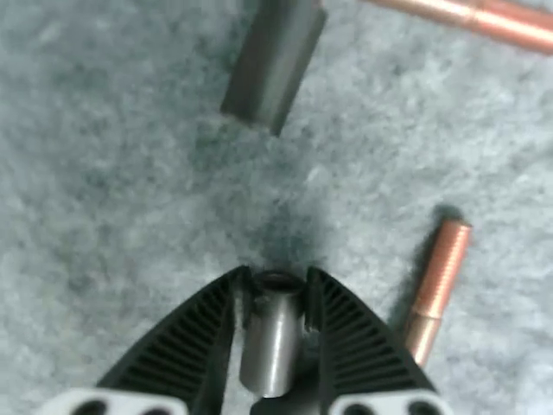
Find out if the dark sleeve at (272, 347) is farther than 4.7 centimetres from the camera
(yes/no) Yes.
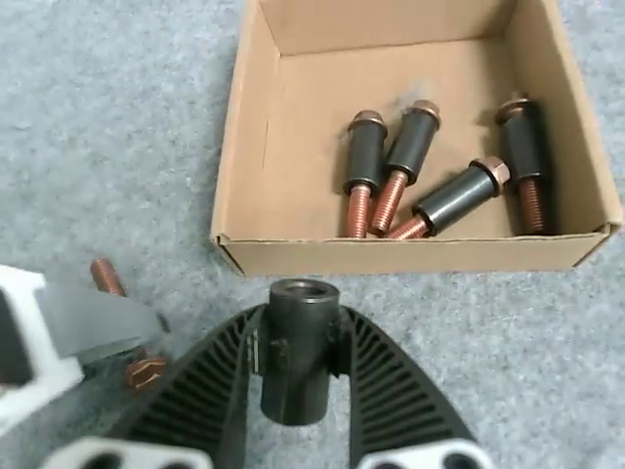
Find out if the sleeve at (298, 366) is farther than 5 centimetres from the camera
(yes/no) Yes.
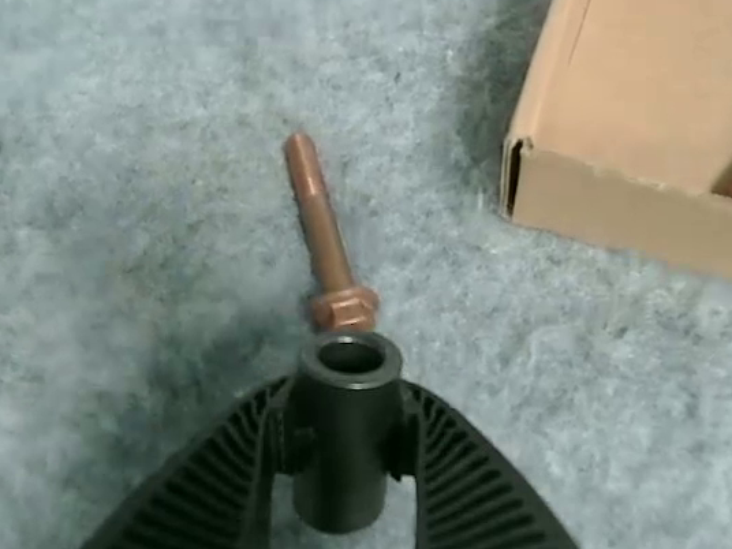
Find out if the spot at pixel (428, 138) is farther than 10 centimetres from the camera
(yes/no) Yes.
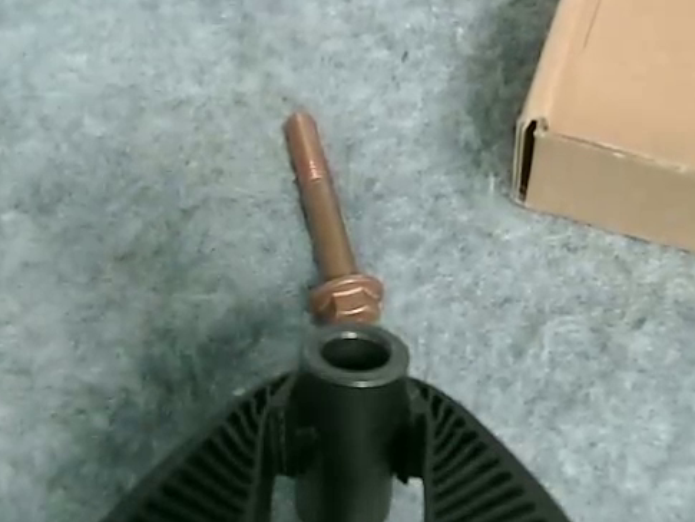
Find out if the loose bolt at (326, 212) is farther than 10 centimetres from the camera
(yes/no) Yes.
